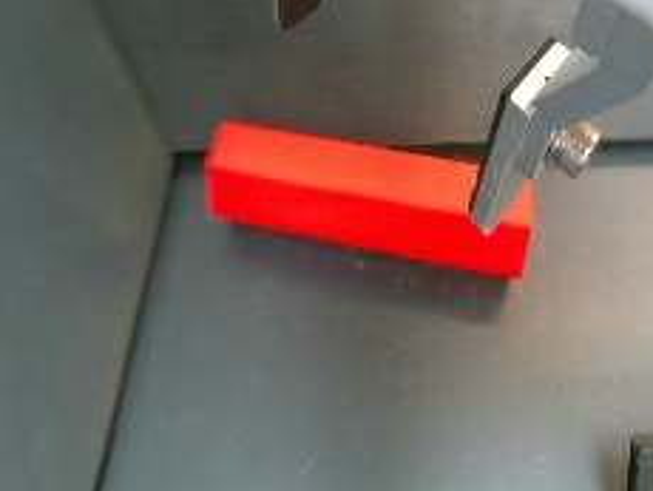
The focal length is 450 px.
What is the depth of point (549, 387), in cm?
19.3
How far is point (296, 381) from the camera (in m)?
0.199
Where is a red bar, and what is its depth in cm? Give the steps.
Position in the image: (353, 194)
Opposite edges: (209, 164), (532, 229)
Size in the image = √((532 − 209)² + (229 − 164)²) = 329 px
Actual size ≈ 14.6 cm
Distance from the camera = focal length × actual size ÷ size in the image = 450 × 14.6 ÷ 329 = 20.0 cm
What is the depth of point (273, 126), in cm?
24.4
